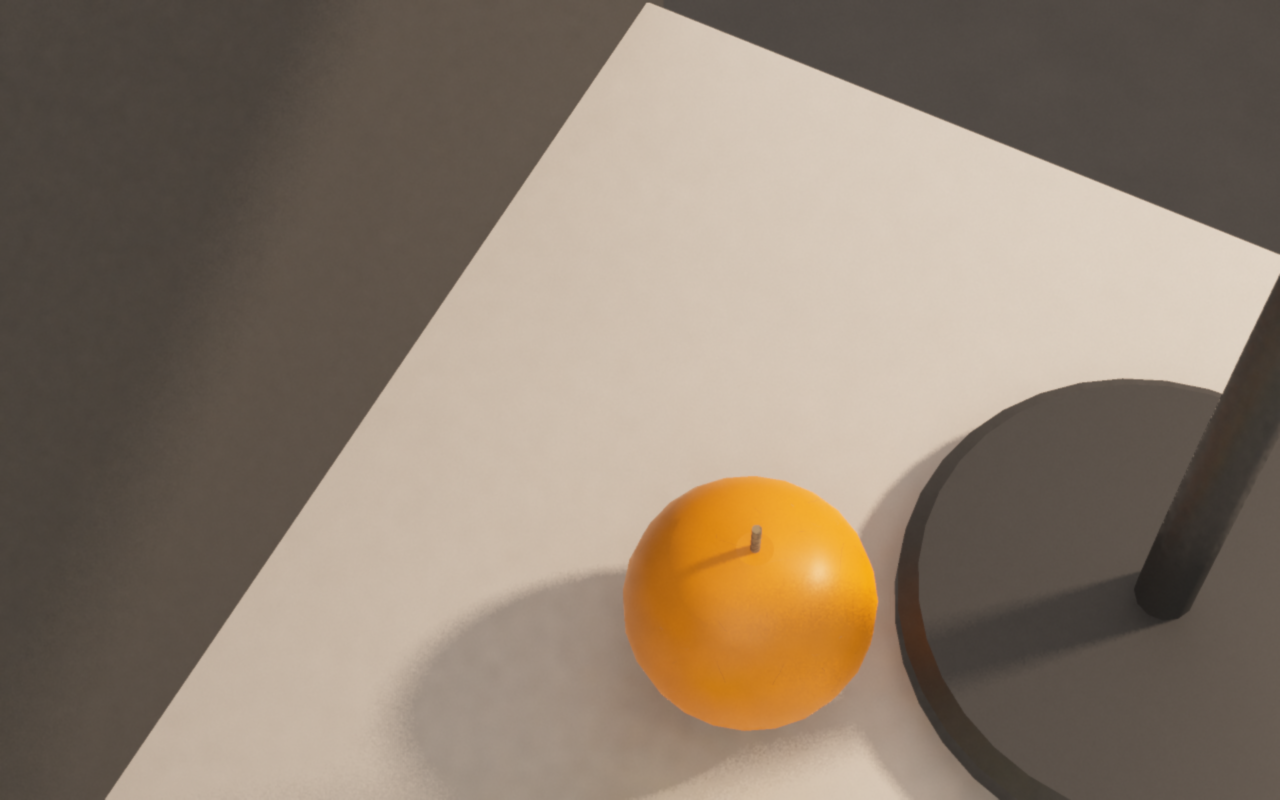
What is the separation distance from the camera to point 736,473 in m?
0.617

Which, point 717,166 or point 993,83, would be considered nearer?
point 717,166

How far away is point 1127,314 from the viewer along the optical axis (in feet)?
2.113

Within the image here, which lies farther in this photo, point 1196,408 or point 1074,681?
point 1196,408

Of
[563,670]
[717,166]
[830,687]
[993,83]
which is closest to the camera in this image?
[830,687]

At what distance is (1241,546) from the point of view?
1.919 feet

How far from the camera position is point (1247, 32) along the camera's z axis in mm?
1646

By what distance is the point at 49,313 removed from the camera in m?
0.440

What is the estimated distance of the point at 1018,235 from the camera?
0.659 metres

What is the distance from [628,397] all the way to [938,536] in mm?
100

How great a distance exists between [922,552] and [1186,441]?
0.082m

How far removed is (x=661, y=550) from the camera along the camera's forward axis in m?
0.546

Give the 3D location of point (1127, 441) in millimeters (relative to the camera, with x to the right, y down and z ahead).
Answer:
(133, 11, 601)

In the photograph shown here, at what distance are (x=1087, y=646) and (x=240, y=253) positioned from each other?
0.779ft

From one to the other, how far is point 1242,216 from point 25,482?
124.0 centimetres

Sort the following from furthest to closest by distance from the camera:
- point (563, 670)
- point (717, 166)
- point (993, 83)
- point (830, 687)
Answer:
point (993, 83) > point (717, 166) > point (563, 670) > point (830, 687)

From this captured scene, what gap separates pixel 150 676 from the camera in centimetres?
56.1

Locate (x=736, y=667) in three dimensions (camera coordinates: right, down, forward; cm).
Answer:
(2.3, 6.5, 53.4)

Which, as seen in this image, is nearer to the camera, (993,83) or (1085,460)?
(1085,460)

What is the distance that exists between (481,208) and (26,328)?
226 millimetres

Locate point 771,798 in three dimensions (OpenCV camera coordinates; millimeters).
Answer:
(34, 102, 568)

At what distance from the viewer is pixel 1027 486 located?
594mm

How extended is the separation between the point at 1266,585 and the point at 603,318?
200mm
